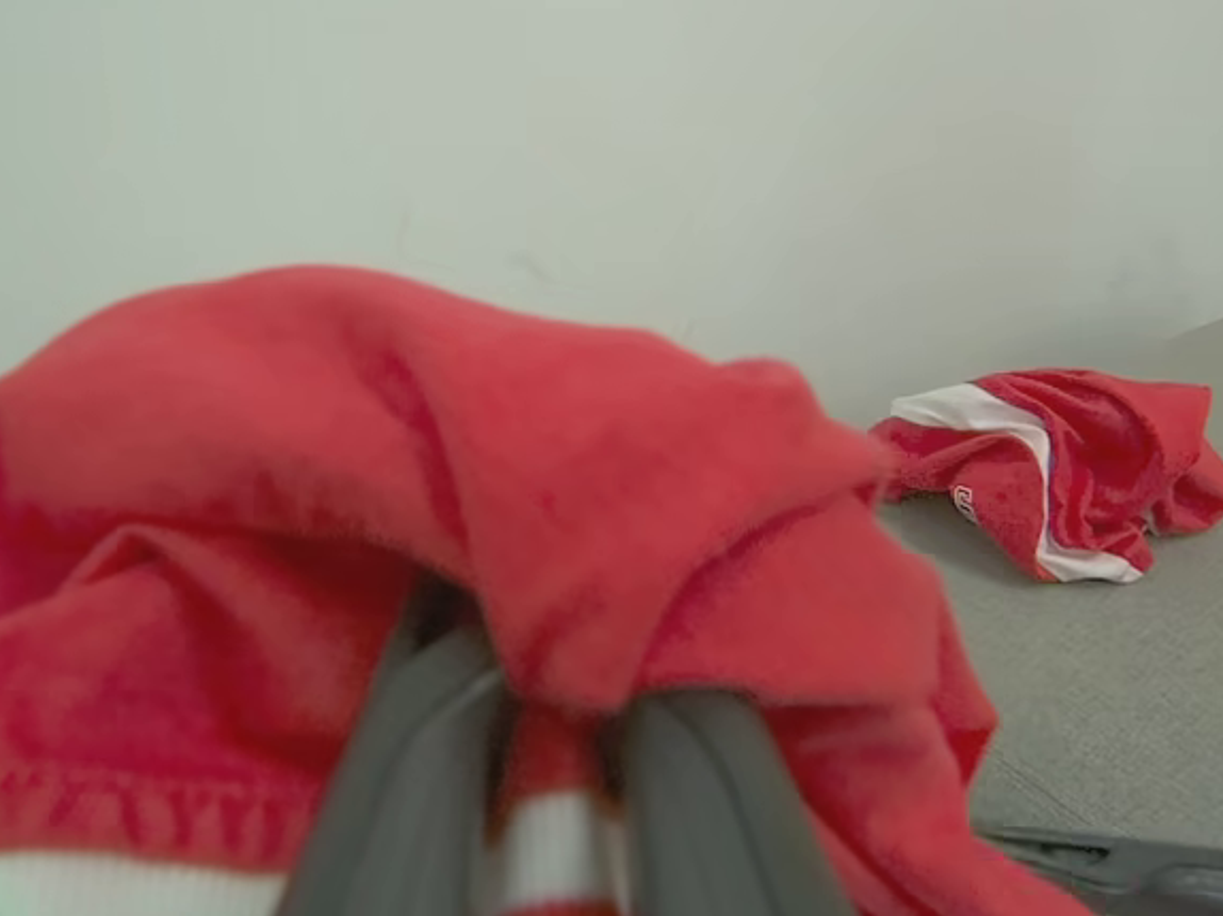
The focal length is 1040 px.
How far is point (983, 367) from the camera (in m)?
1.192
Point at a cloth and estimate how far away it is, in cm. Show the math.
Pixel: (1070, 454)
Edge pixels: (1056, 371), (1056, 580)
Apparent size = 580 − 371 = 209 px
Actual size ≈ 12.1 cm
Distance from the camera = focal length × actual size ÷ apparent size = 1040 × 12.1 ÷ 209 = 60.2 cm
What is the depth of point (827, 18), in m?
0.848
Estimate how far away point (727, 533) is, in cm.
8.9
